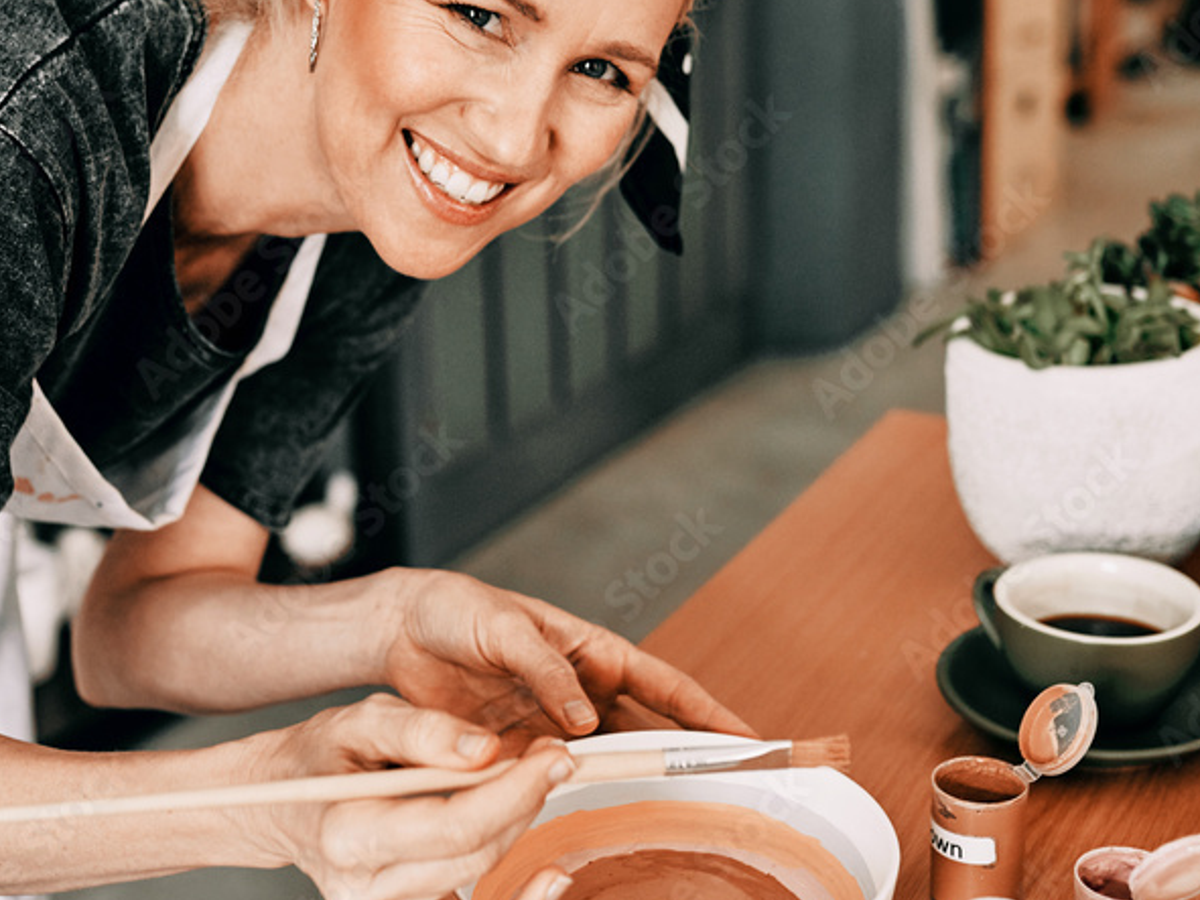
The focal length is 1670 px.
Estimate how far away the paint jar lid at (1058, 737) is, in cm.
89.2
